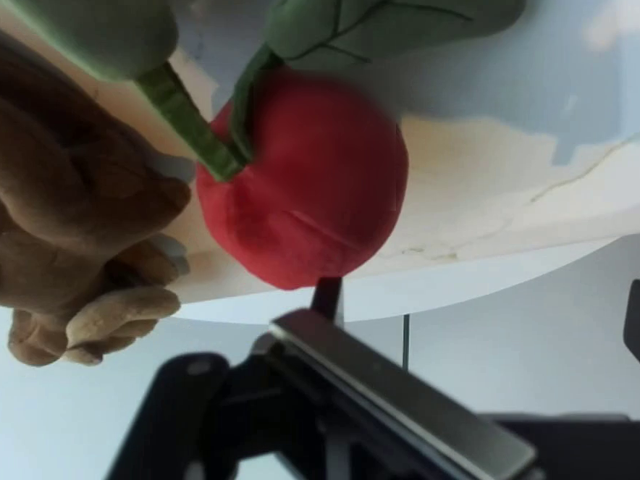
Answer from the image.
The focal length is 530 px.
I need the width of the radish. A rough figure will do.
7cm
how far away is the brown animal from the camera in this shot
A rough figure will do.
19cm
